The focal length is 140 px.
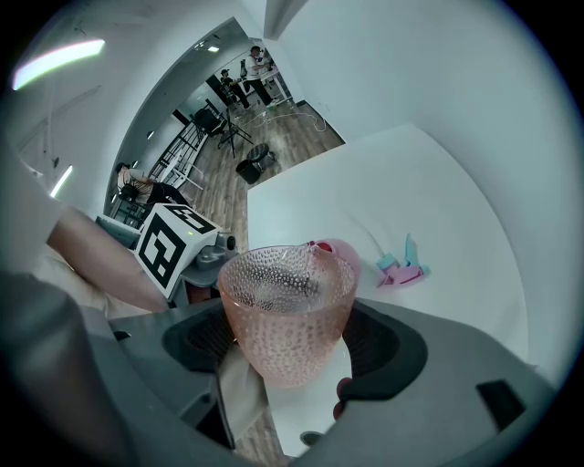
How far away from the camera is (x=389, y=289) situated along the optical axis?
197 millimetres

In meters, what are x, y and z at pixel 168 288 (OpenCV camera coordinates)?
(-0.107, 0.051, 0.094)

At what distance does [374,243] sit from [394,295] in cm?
10.1

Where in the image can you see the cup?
[287, 311]

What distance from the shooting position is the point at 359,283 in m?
0.223

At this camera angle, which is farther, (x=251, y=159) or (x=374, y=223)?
(x=251, y=159)

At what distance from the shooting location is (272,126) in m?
2.336

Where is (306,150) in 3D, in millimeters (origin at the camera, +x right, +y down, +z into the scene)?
(218, -1019, 1620)

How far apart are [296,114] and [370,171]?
2.790 m

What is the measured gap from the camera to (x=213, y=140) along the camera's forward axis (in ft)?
11.955

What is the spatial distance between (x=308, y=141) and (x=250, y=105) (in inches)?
144.71

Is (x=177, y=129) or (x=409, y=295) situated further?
(x=177, y=129)

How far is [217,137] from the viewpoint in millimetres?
3584

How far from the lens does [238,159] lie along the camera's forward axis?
231.8cm

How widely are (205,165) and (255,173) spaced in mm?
2241

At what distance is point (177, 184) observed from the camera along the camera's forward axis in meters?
3.225

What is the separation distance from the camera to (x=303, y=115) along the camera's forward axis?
6.720 ft

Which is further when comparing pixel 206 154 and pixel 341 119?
pixel 206 154
